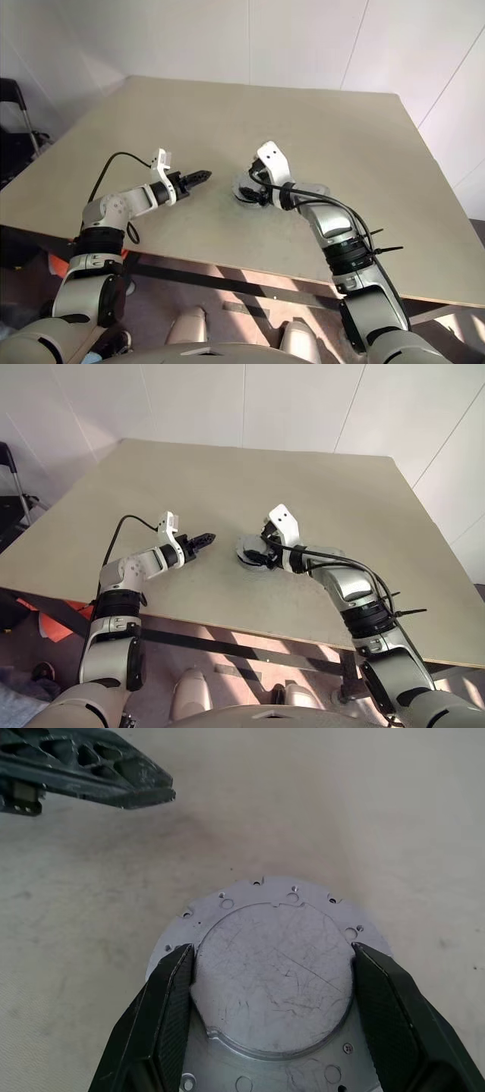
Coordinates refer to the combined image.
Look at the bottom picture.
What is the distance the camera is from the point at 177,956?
0.301 feet

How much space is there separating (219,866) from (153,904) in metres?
0.043

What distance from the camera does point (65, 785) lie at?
11.4 cm

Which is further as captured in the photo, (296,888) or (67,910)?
(67,910)

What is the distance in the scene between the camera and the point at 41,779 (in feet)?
0.368

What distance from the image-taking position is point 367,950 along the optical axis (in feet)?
0.314

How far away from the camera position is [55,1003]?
129 mm

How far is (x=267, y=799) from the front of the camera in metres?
0.202

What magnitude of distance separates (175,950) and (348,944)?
59mm

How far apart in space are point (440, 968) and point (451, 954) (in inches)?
0.40

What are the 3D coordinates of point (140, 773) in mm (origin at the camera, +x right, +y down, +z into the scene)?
(-40, -55, 122)

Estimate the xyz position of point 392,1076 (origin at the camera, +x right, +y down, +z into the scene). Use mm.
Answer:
(37, 40, 70)

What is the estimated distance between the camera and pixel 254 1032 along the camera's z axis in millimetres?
86

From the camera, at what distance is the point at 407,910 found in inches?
5.87

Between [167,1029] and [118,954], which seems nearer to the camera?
[167,1029]

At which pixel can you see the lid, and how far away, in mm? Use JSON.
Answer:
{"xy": [261, 906], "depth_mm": 112}

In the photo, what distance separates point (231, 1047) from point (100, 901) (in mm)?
108

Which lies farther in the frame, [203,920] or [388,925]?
[388,925]
